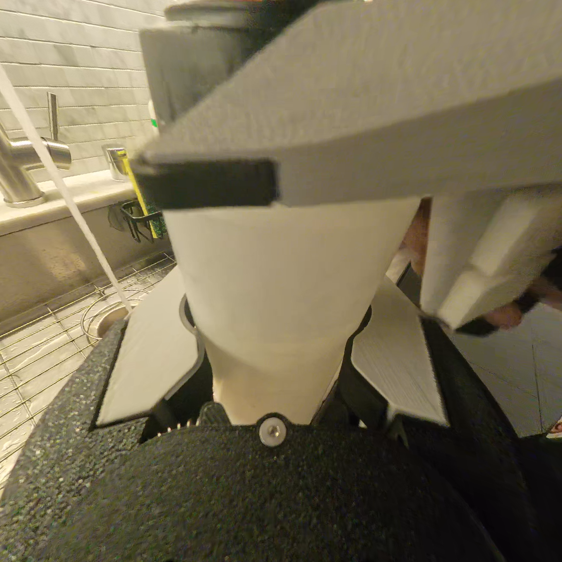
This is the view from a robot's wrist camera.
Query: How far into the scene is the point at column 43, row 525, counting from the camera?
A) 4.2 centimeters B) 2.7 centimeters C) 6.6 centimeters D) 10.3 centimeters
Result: A) 4.2 centimeters
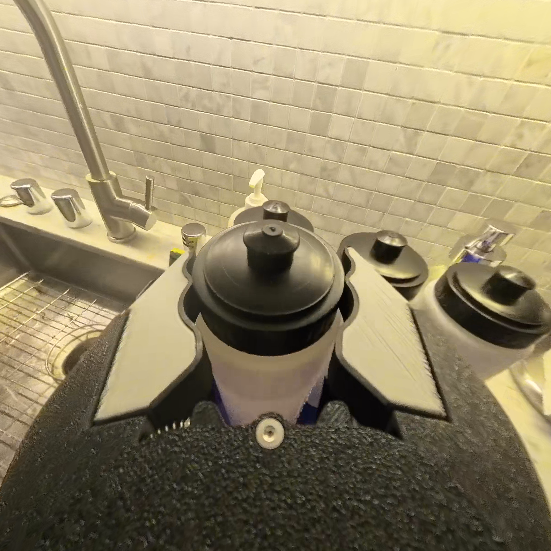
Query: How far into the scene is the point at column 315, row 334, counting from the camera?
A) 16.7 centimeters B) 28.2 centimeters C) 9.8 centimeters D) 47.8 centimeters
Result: C) 9.8 centimeters
